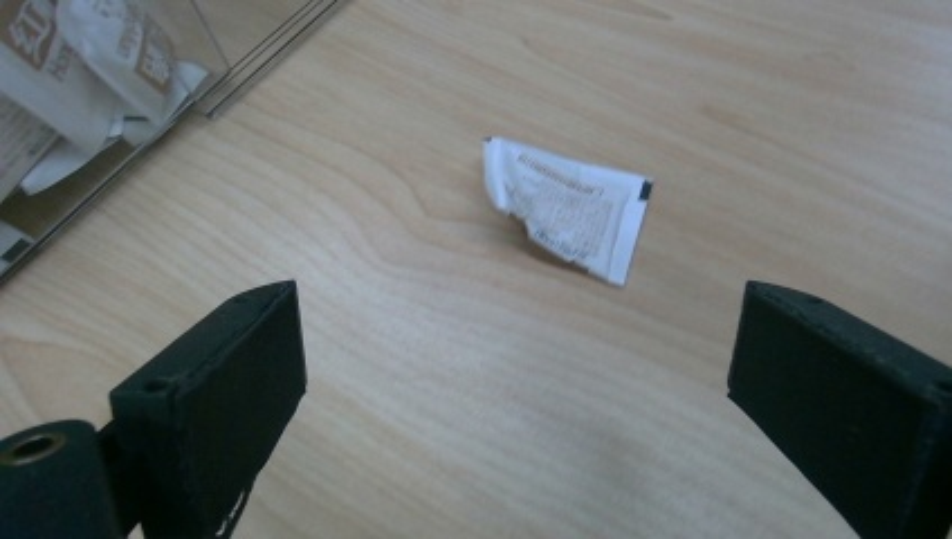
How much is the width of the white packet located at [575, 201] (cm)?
About 5.8 centimetres, judging by the image.
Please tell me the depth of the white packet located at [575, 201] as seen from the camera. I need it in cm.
18.3 centimetres.
